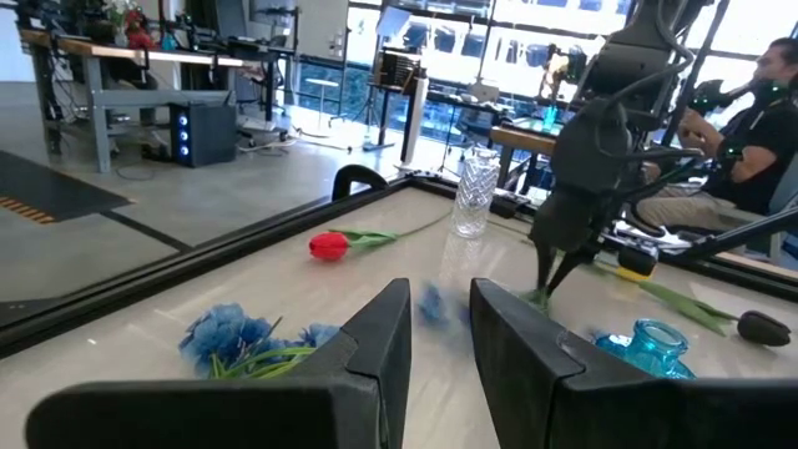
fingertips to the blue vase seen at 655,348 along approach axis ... 11.6cm.
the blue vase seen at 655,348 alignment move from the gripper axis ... 14.9cm to the right; 10.2cm down.
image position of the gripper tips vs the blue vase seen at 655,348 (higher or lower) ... Higher.
